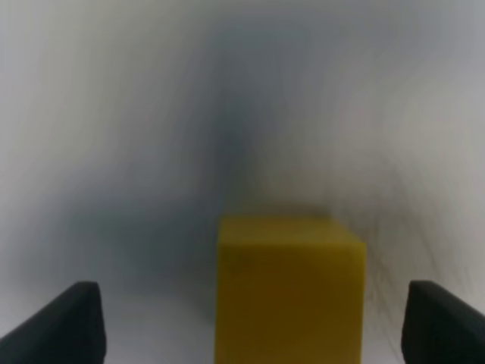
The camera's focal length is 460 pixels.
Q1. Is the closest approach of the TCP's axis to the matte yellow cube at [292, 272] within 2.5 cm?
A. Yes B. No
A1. A

